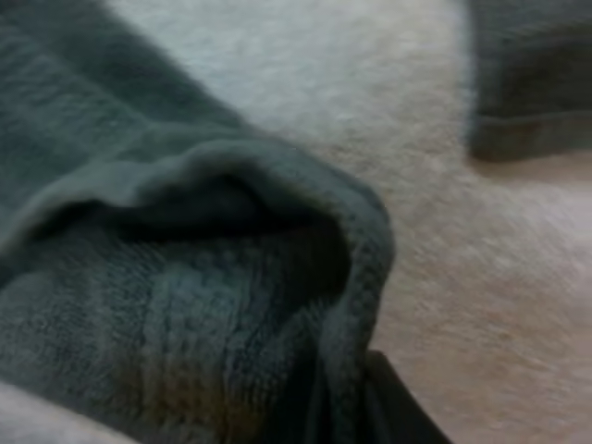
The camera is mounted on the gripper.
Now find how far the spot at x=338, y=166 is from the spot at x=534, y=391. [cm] Close to 12.3cm.
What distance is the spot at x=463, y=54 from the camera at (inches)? It's 9.1in away.
